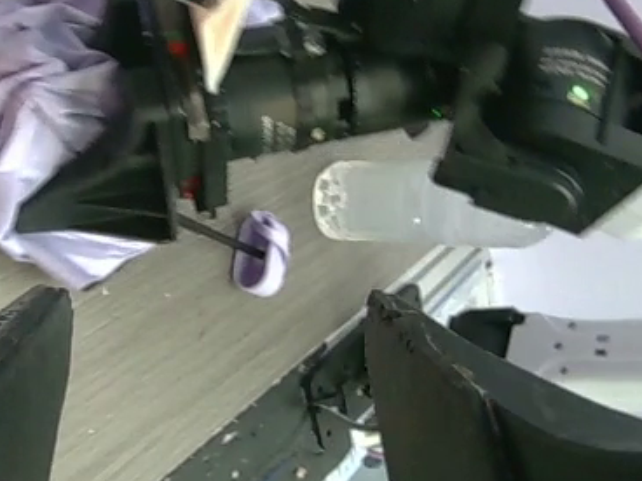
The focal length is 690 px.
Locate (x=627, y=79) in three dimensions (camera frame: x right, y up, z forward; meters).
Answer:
(0.122, 0.065, 0.289)

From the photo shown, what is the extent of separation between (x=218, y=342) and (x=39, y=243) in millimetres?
183

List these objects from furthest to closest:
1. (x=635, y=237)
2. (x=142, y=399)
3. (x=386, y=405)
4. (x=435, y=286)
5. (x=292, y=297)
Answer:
(x=435, y=286)
(x=292, y=297)
(x=142, y=399)
(x=635, y=237)
(x=386, y=405)

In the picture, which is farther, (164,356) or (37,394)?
(164,356)

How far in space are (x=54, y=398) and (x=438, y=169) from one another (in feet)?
0.65

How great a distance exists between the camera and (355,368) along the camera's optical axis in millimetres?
589

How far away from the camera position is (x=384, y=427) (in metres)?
0.13

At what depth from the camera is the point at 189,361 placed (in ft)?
1.43

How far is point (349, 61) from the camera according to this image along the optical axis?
28.1 centimetres

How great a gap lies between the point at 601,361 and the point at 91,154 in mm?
358

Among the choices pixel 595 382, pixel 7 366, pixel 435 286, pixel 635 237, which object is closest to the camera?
pixel 7 366

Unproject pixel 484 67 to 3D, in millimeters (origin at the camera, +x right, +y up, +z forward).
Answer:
(60, 65, 264)

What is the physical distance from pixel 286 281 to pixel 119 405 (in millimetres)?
176

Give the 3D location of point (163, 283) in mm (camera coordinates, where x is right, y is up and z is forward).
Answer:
(-98, -27, 416)

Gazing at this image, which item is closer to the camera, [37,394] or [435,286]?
[37,394]

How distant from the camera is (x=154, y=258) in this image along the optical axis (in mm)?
408

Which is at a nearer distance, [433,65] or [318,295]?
[433,65]

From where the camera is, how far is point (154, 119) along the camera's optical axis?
24.1cm

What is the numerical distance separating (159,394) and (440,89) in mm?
249

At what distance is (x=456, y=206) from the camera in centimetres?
49.5

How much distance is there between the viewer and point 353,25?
0.27 meters

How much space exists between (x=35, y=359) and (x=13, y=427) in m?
0.01

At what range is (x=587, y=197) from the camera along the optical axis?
11.36 inches
